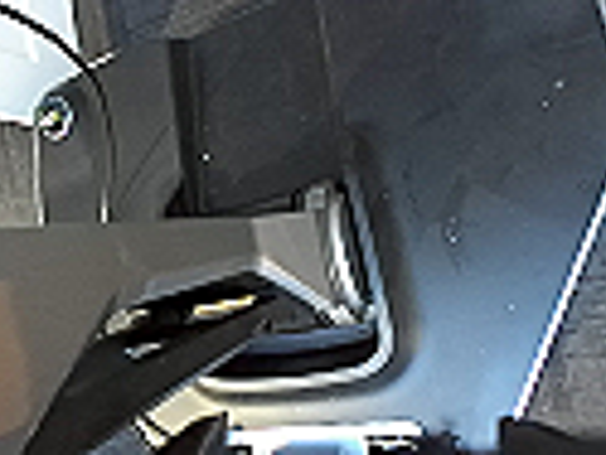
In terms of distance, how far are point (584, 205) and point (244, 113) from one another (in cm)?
35.3

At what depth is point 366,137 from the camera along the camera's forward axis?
415 millimetres

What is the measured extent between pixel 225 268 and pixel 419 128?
0.26 m

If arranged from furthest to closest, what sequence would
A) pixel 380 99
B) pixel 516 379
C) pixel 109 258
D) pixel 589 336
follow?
pixel 589 336 → pixel 380 99 → pixel 516 379 → pixel 109 258

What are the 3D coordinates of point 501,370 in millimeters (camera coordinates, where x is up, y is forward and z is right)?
(-121, 358, 167)

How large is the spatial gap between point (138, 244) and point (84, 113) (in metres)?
0.46

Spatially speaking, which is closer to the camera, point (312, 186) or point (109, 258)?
point (109, 258)

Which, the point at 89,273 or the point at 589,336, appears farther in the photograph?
the point at 589,336

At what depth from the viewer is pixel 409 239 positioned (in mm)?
391

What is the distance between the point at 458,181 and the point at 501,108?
0.07 m

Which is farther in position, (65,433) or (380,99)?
(380,99)

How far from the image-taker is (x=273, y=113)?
0.48m

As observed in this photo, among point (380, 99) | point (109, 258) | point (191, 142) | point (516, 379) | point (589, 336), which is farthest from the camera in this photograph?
point (589, 336)

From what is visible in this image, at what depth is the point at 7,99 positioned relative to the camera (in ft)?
2.09

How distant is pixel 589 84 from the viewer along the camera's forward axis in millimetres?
356

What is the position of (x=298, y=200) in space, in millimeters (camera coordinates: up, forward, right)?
(22, 351, -4)

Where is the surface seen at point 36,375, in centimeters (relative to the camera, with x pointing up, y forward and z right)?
(-4.1, 11.3, -7.3)

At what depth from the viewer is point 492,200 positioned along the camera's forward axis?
14.65 inches

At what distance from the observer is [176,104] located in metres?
0.50

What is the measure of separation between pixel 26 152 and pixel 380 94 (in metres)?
0.84

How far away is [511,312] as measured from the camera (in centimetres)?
36.0

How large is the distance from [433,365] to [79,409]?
1.025 ft

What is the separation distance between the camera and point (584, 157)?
353mm
